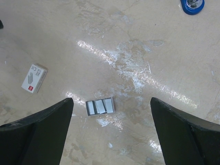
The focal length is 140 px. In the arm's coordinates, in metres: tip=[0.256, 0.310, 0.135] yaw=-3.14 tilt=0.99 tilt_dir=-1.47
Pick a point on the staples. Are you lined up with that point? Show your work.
Staples: pixel (100, 107)
Where the gripper would land if lowered vertically: (121, 99)
Offset right in the picture ~ -0.039 m
Offset up in the picture ~ -0.014 m
Picture right, in the arm's axes = (cos(yaw), sin(yaw)) = (cos(-3.14), sin(-3.14)) = (-1.000, -0.002)
Picture up, in the arm's axes = (-sin(yaw), cos(yaw)) = (0.002, -1.000)
Move = offset right * picture right + offset up * picture up = -0.039 * (-1.000, -0.002) + (-0.014) * (0.002, -1.000) = (0.039, 0.014) m
New position = tip + move = (0.256, 0.310) + (0.039, 0.014) = (0.295, 0.324) m
Length of the move = sqrt(0.039**2 + 0.014**2) = 0.041 m
Lined up (within 0.02 m)? 0.041 >= 0.02, so no
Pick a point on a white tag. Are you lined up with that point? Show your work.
White tag: pixel (33, 78)
Where the gripper would land if lowered vertically: (121, 99)
Offset right in the picture ~ -0.177 m
Offset up in the picture ~ 0.043 m
Picture right, in the arm's axes = (cos(yaw), sin(yaw)) = (cos(-3.14), sin(-3.14)) = (-1.000, -0.002)
Picture up, in the arm's axes = (-sin(yaw), cos(yaw)) = (0.002, -1.000)
Move = offset right * picture right + offset up * picture up = -0.177 * (-1.000, -0.002) + 0.043 * (0.002, -1.000) = (0.177, -0.043) m
New position = tip + move = (0.256, 0.310) + (0.177, -0.043) = (0.433, 0.267) m
Length of the move = sqrt(0.177**2 + (-0.043)**2) = 0.182 m
Lined up (within 0.02 m)? 0.182 >= 0.02, so no
